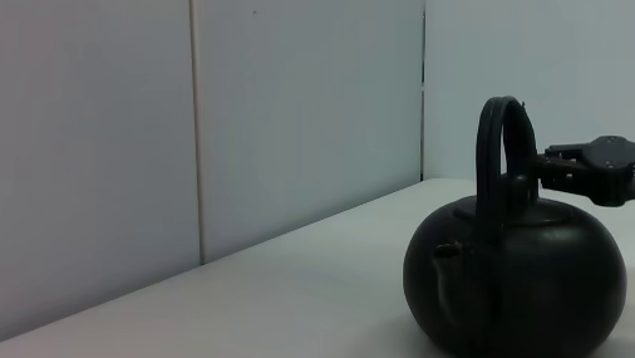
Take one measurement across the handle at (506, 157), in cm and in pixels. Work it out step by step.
True span ~ 6.9 cm
Edges: (506, 97), (506, 215)
Span in the image = 215 - 97 = 118 px
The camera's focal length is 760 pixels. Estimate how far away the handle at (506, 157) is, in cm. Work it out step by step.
Distance = focal length * true span / span in the image = 760 * 6.9 / 118 = 44.4 cm
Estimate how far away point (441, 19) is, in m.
0.932
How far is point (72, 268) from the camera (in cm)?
53.9
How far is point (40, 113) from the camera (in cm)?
50.5
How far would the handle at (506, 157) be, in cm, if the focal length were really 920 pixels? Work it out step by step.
Distance = focal length * true span / span in the image = 920 * 6.9 / 118 = 53.8 cm
